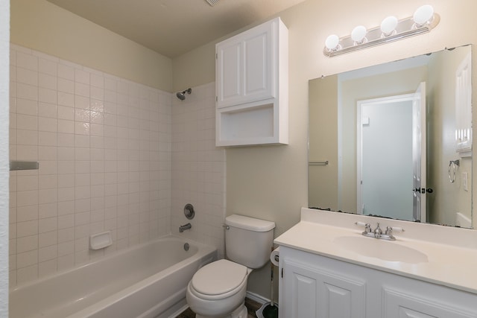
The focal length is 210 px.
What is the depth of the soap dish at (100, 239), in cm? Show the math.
Endpoints: (89, 244), (111, 238)
Physical size ≈ 21.6 cm
Apparent size = sqrt((111 - 89)^2 + (244 - 238)^2) = 23 px
Distance from the camera = focal length * physical size / apparent size = 210 * 21.6 / 23 = 197.2 cm
